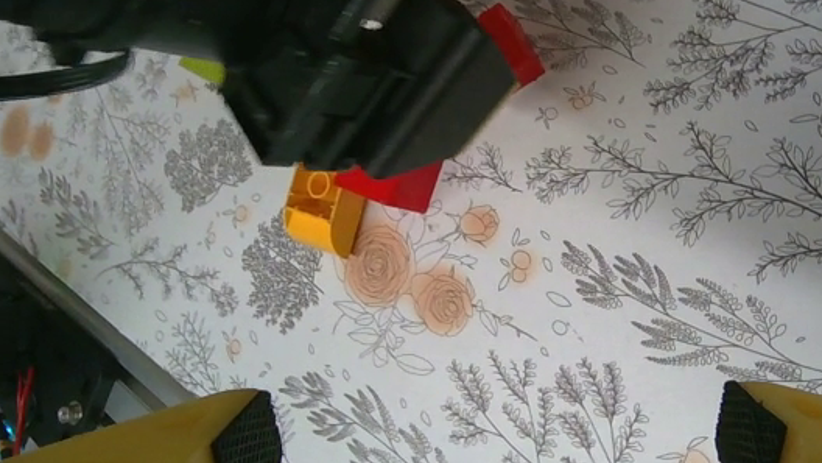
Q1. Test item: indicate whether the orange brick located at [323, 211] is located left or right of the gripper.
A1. left

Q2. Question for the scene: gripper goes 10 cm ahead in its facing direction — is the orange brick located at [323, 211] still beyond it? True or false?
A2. true

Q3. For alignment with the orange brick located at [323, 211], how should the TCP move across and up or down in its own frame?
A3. 7.8 cm left; 6.1 cm down

